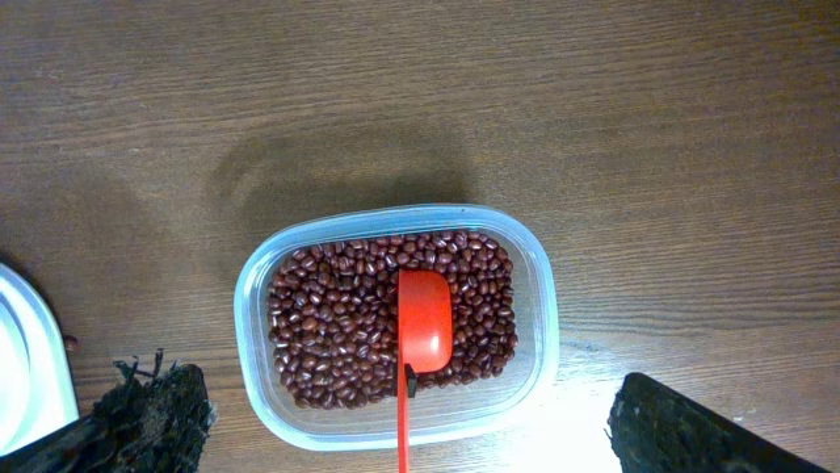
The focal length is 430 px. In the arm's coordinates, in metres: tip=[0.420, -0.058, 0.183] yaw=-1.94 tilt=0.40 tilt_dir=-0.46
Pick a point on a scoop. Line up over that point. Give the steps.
Scoop: pixel (424, 308)
Going straight down, the gripper lands at: (407, 295)
Error right in the image ≈ 0.009 m
Error up in the image ≈ -0.006 m
Image right, in the arm's axes = (cos(yaw), sin(yaw)) = (cos(-1.94), sin(-1.94)) = (-0.361, -0.933)
Image up, in the arm's axes = (-sin(yaw), cos(yaw)) = (0.933, -0.361)
Move = error right · image right + error up · image up = 0.009 · (-0.361, -0.933) + (-0.006) · (0.933, -0.361) = (-0.009, -0.006) m
Goal = tip + move = (0.420, -0.058) + (-0.009, -0.006) = (0.411, -0.064) m
Distance to move = √((-0.009)² + (-0.006)²) = 0.011 m
Lined up before the move (within 0.02 m)? 0.011 < 0.02, so yes
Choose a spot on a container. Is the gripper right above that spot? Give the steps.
Container: pixel (456, 411)
Going straight down, the gripper lands at: (407, 295)
Error right in the image ≈ 0.026 m
Error up in the image ≈ -0.063 m
Image right, in the arm's axes = (cos(yaw), sin(yaw)) = (cos(-1.94), sin(-1.94)) = (-0.361, -0.933)
Image up, in the arm's axes = (-sin(yaw), cos(yaw)) = (0.933, -0.361)
Move = error right · image right + error up · image up = 0.026 · (-0.361, -0.933) + (-0.063) · (0.933, -0.361) = (-0.068, -0.002) m
Goal = tip + move = (0.420, -0.058) + (-0.068, -0.002) = (0.352, -0.060) m
Distance to move = √((-0.068)² + (-0.002)²) = 0.068 m
Lined up (within 0.02 m)? 0.068 ≥ 0.02, so no
